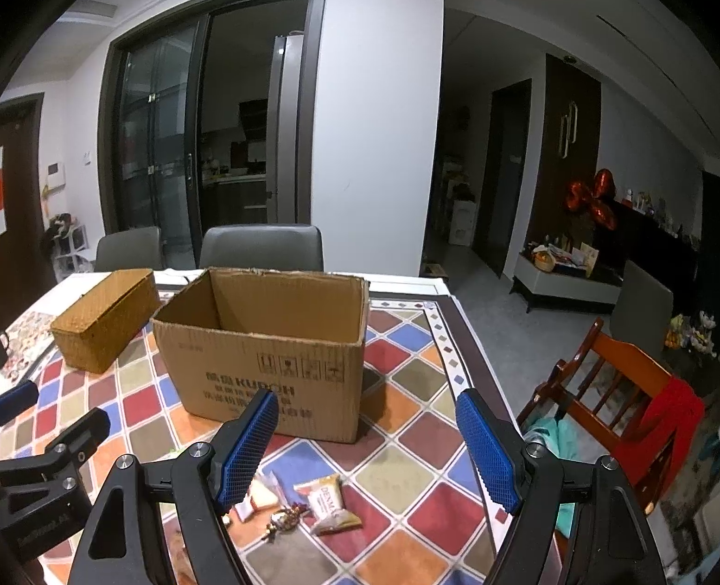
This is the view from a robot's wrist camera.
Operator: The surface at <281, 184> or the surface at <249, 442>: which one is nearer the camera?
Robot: It's the surface at <249, 442>.
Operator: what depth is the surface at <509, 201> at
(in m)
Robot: 2.52 meters, roughly.
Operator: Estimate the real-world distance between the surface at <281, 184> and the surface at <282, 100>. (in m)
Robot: Around 0.51 meters, point to point.
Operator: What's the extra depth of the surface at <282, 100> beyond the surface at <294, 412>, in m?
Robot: The gap is 1.03 meters.
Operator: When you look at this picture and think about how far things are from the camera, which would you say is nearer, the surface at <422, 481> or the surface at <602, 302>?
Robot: Looks like the surface at <422, 481>.
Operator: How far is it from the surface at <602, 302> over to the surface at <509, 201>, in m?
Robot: My estimate is 1.37 meters.
